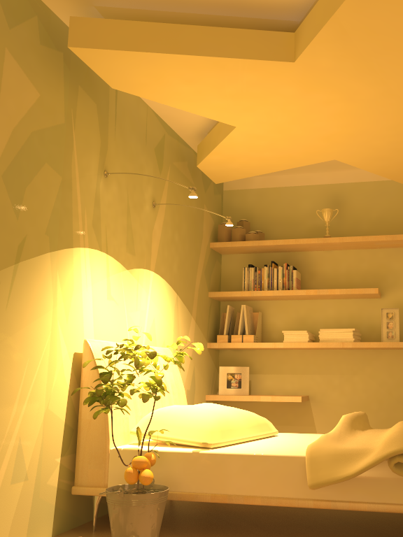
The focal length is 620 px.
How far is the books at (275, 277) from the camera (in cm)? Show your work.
Edges: (275, 267), (275, 290)
Real span ≈ 18.0 cm
Apparent span = 290 - 267 = 23 px
Distance from the camera = focal length × real span / apparent span = 620 × 18.0 / 23 = 485.2 cm
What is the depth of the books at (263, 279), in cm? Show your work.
Edges: (263, 266), (263, 290)
Real span ≈ 19.9 cm
Apparent span = 290 - 266 = 24 px
Distance from the camera = focal length × real span / apparent span = 620 × 19.9 / 24 = 514.1 cm
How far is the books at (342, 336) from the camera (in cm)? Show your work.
Edges: (323, 336), (360, 336)
Real span ≈ 28.5 cm
Apparent span = 360 - 323 = 37 px
Distance from the camera = focal length × real span / apparent span = 620 × 28.5 / 37 = 477.6 cm
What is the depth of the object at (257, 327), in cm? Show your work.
Edges: (253, 312), (253, 342)
Real span ≈ 23.8 cm
Apparent span = 342 - 312 = 30 px
Distance from the camera = focal length × real span / apparent span = 620 × 23.8 / 30 = 491.9 cm
